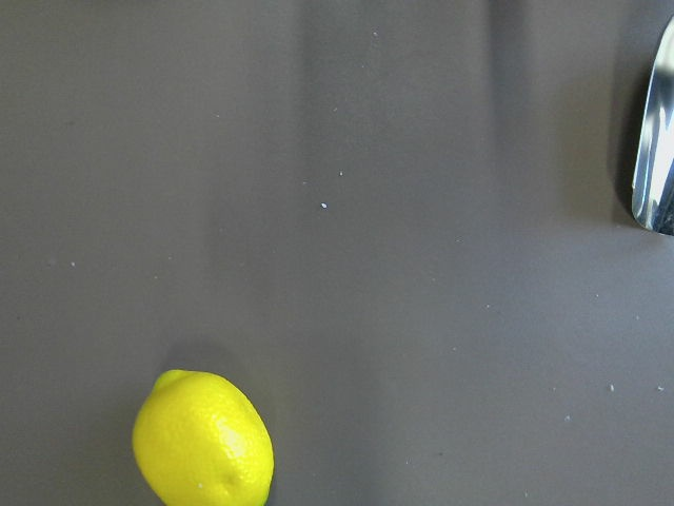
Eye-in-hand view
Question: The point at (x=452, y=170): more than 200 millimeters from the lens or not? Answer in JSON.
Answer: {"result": true}

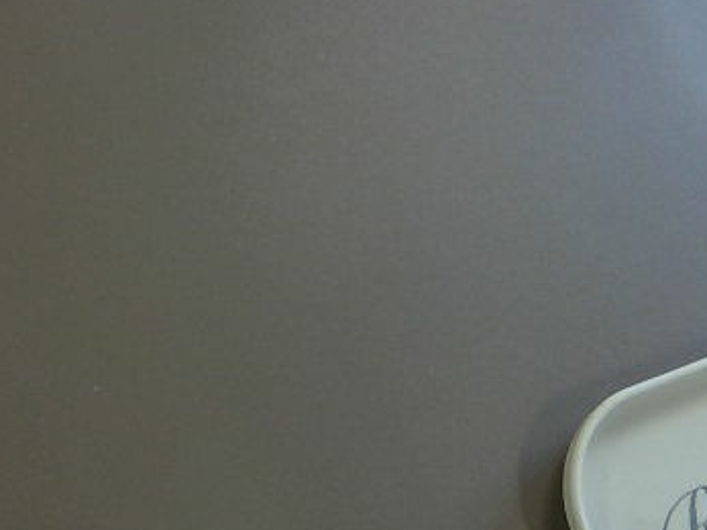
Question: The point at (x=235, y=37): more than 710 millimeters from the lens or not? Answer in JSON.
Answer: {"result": false}

